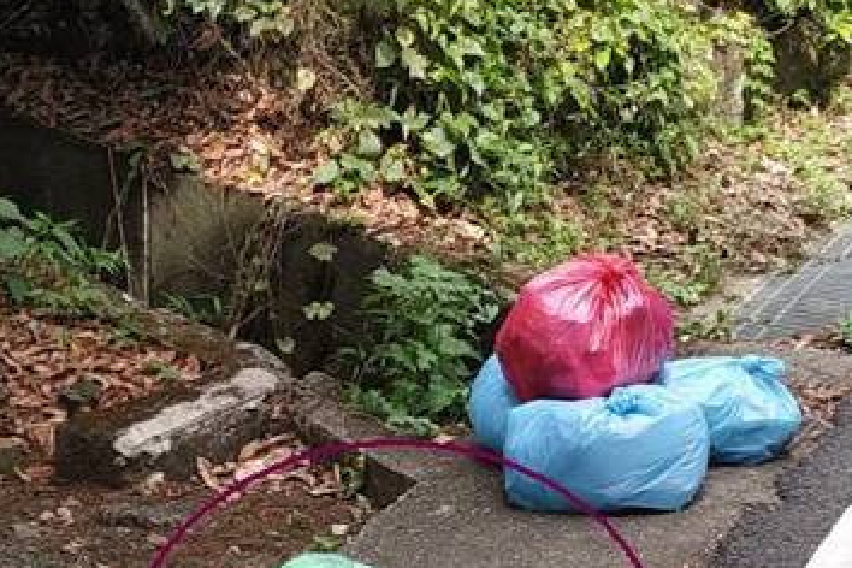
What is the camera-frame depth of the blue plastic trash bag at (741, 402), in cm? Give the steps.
Edge pixels: (664, 386), (790, 386)
Actual span parallel to the image plane ≈ 34.7 cm
Apparent span = 790 - 664 = 126 px
Focal length ≈ 1850 px
Depth = focal length * actual span / apparent span = 1850 * 34.7 / 126 = 509.5 cm
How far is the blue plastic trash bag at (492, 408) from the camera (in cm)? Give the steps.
Edge pixels: (501, 367), (474, 438)
Actual span parallel to the image plane ≈ 21.7 cm
Apparent span = sqrt((501 - 474)^2 + (438 - 367)^2) = 76 px
Depth = focal length * actual span / apparent span = 1850 * 21.7 / 76 = 528.2 cm
